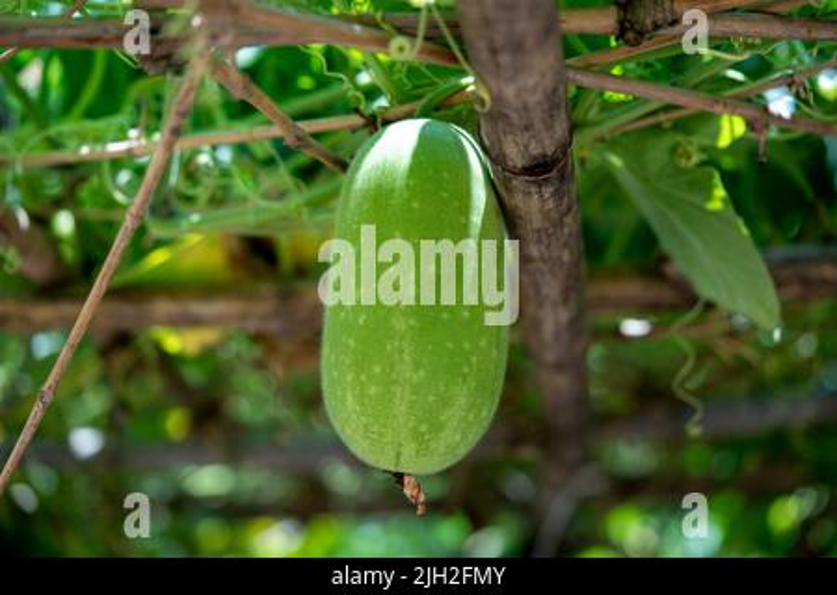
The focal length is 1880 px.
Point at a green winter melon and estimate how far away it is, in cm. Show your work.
Position in the image: (421, 339)
Edges: (406, 473), (421, 119)
Span in pixels = sqrt((421 - 406)**2 + (473 - 119)**2) = 354 px
Actual span ~ 22.1 cm
Distance = focal length * actual span / span in pixels = 1880 * 22.1 / 354 = 117.4 cm
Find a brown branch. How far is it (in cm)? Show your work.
Position in the image: (274, 114)
Edges: (212, 62), (343, 171)
Span in pixels = sqrt((343 - 212)**2 + (171 - 62)**2) = 170 px
Actual span ~ 10.8 cm
Distance = focal length * actual span / span in pixels = 1880 * 10.8 / 170 = 119.4 cm
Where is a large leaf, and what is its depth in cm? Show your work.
Position in the image: (696, 224)
Edges: (627, 136), (776, 326)
Span in pixels = sqrt((776 - 627)**2 + (326 - 136)**2) = 241 px
Actual span ~ 19.2 cm
Distance = focal length * actual span / span in pixels = 1880 * 19.2 / 241 = 149.8 cm
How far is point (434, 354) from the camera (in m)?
1.156
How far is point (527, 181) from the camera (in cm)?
120.6
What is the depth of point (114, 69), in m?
1.709
